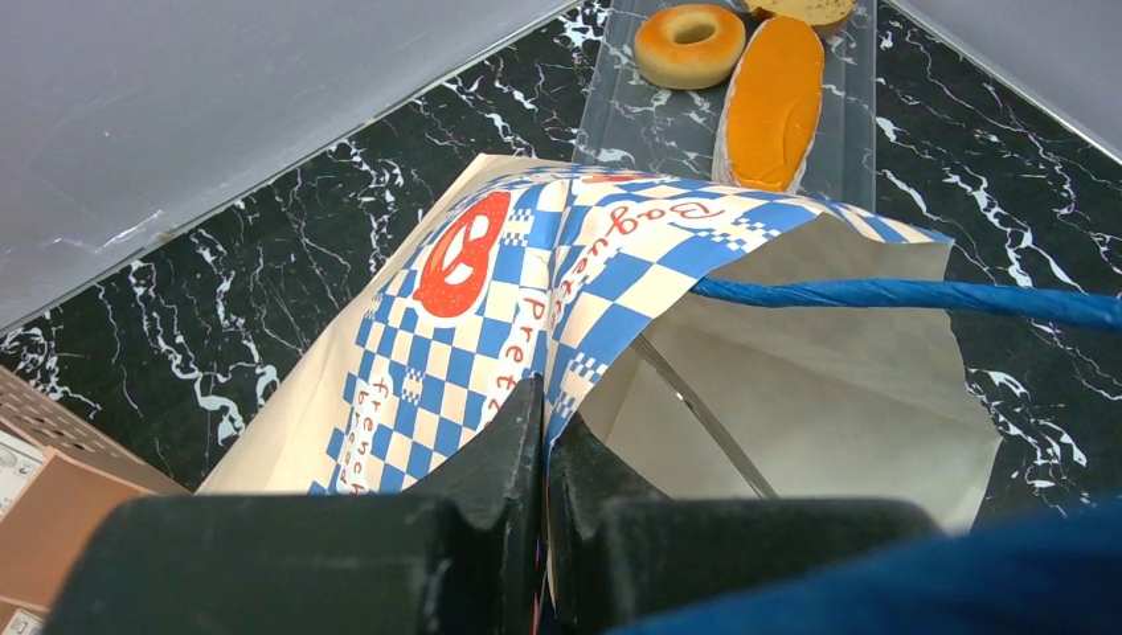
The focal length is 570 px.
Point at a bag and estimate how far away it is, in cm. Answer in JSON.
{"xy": [555, 257], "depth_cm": 14.6}
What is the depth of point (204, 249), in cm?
51.2
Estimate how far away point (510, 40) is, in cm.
57.4
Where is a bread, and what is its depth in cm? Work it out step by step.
Location: (691, 39)
Edges: (635, 46), (744, 46)
Size in the image = 744 - 635 = 109 px
Real size: about 9.5 cm
Depth = focal length * real size / size in the image = 570 * 9.5 / 109 = 49.7 cm
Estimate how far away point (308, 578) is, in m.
0.031
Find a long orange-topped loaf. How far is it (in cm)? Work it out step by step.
Location: (773, 102)
Edges: (728, 93), (818, 116)
Size in the image = sqrt((818 - 728)^2 + (116 - 93)^2) = 93 px
Real size: about 7.1 cm
Depth = focal length * real size / size in the image = 570 * 7.1 / 93 = 43.5 cm
